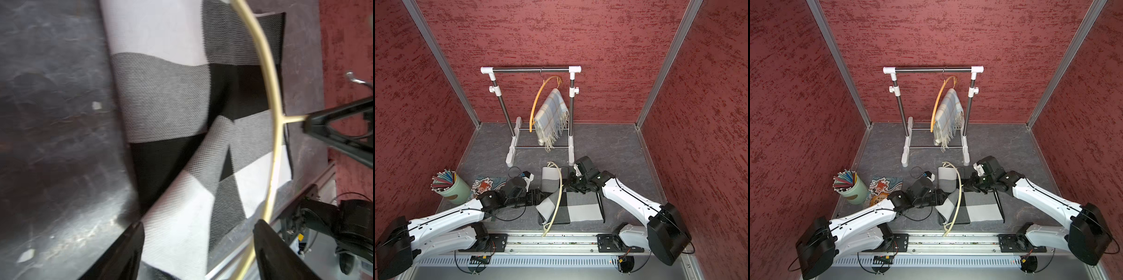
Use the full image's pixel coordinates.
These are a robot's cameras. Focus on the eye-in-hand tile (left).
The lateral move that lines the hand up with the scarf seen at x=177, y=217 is 1.9 cm to the left.
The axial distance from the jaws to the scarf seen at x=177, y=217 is 3.5 cm.
